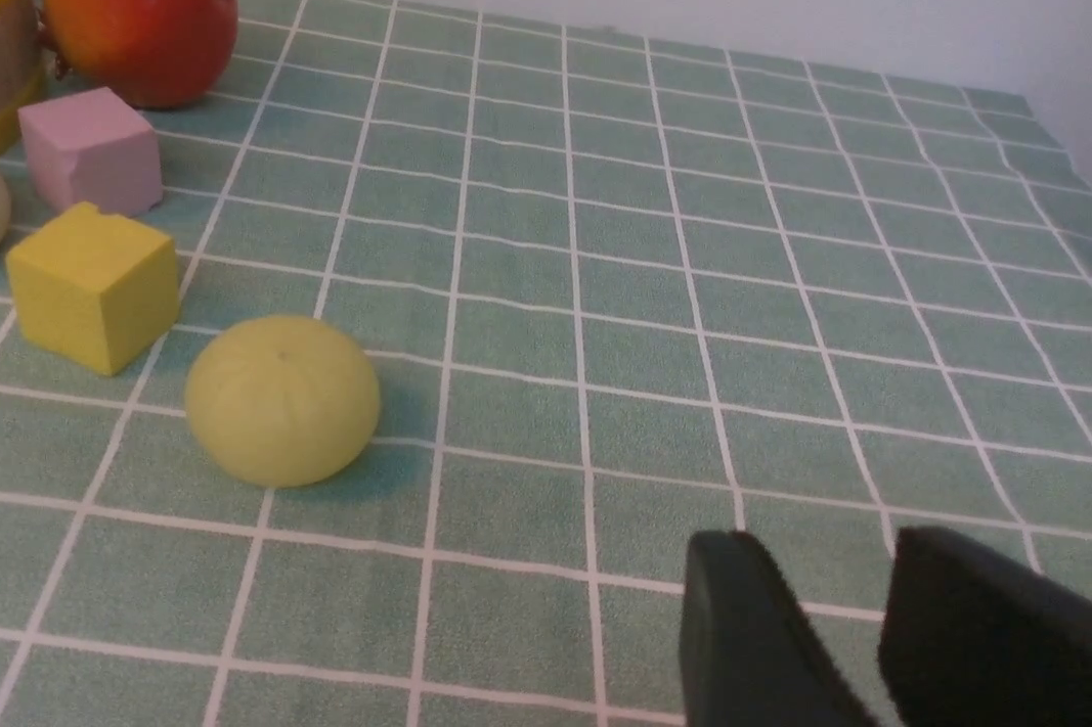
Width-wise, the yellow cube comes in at 5.4 cm.
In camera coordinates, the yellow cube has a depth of 27.9 cm.
